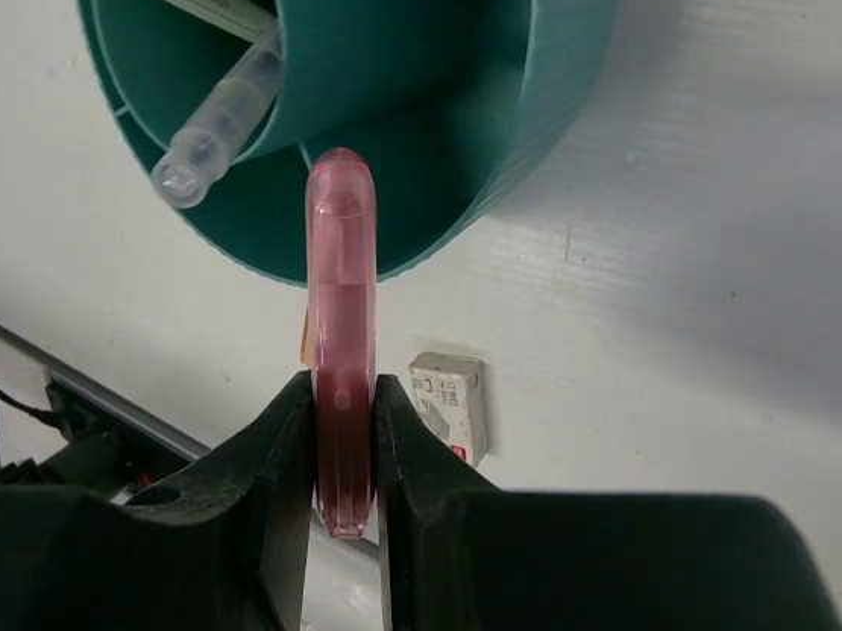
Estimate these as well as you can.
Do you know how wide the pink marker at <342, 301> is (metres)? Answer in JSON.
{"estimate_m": 0.013}

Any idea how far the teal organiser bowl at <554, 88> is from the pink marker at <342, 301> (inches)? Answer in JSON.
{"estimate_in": 3.0}

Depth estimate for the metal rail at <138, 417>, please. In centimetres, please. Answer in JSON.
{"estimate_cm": 49.9}

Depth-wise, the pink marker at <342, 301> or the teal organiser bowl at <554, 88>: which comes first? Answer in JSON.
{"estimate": "pink marker"}

